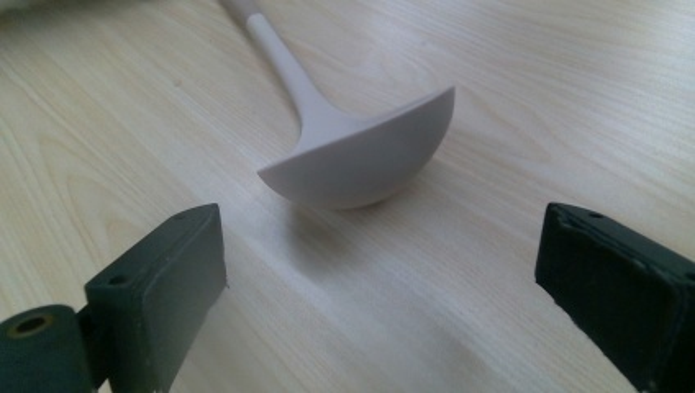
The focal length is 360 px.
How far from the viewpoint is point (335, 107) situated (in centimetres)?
20.8

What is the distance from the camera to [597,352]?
0.13 m

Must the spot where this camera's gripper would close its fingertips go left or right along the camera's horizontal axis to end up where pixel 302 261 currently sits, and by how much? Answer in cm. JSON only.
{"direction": "left", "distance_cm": 2.9}

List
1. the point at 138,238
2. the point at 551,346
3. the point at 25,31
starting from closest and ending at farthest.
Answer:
the point at 551,346 < the point at 138,238 < the point at 25,31

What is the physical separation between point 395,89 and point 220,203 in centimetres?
12.0

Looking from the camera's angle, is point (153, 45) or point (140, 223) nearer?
point (140, 223)

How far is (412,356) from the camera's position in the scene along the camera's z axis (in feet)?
0.45

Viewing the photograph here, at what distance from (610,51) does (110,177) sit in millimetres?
305

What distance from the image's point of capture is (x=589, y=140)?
0.19m

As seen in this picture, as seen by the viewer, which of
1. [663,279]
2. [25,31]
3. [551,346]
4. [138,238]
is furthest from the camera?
[25,31]

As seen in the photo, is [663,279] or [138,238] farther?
[138,238]

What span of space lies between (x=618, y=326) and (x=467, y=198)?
0.10m

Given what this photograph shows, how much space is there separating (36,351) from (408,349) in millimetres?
117

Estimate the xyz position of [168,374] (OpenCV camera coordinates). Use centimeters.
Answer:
(-3.4, 3.4, 6.7)

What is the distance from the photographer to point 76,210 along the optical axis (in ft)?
0.58

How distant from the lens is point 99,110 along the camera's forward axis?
215mm

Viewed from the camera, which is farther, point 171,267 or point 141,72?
point 141,72

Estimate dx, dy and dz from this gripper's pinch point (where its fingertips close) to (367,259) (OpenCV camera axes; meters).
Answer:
(0.000, 0.022, 0.046)

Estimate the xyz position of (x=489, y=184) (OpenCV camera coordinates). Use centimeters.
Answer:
(7.0, -0.6, 17.6)

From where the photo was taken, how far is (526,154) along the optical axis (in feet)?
0.60

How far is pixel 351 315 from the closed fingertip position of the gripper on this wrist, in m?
0.05

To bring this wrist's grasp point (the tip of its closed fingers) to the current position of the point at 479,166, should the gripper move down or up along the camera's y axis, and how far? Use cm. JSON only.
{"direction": "up", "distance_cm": 2.2}

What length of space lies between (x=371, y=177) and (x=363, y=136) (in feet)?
0.06

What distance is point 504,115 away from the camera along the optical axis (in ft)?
0.65

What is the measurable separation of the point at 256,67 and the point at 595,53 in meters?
0.22

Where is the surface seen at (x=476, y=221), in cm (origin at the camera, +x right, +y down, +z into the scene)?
(6.0, 1.2, 16.5)

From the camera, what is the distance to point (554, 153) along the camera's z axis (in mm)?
184
